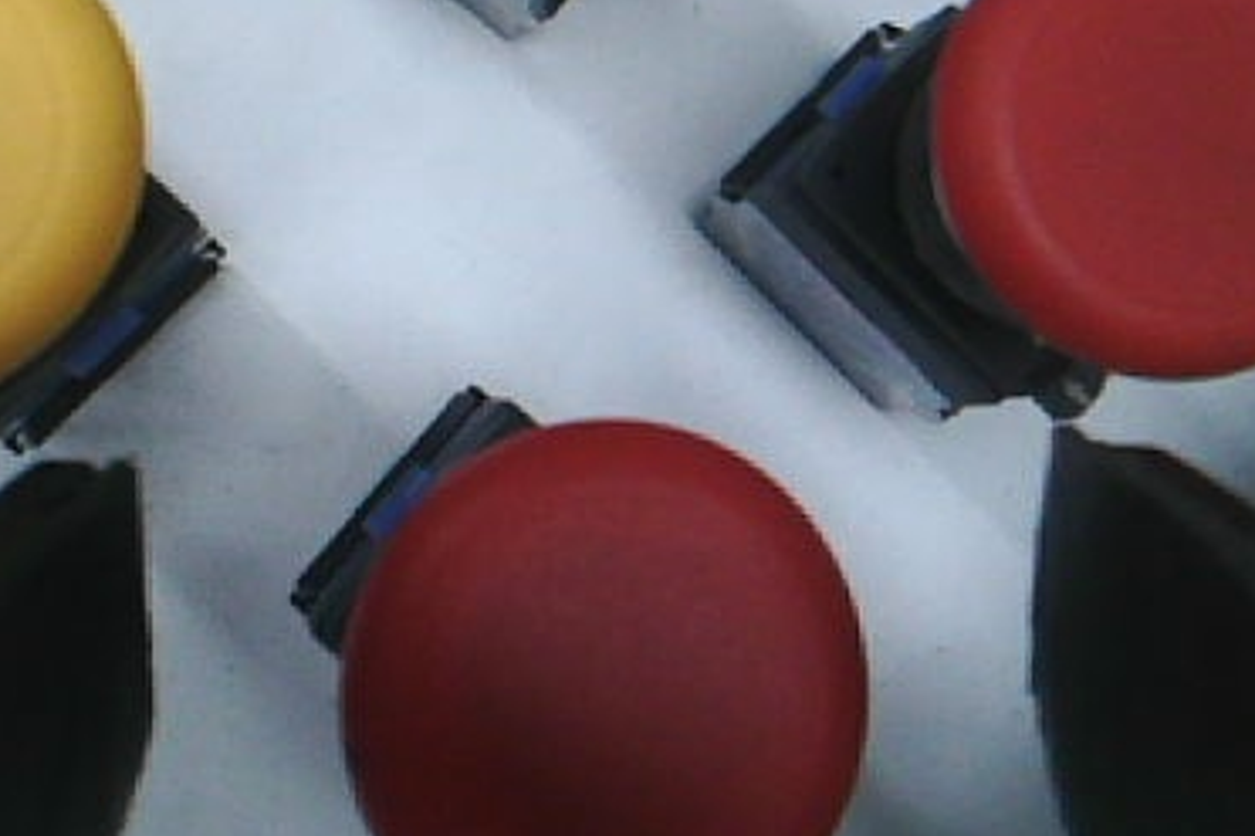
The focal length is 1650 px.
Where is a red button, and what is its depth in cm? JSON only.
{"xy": [603, 644], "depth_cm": 11.7}
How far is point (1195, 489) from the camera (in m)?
0.10
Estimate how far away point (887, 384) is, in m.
0.19
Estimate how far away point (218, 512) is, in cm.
18.7
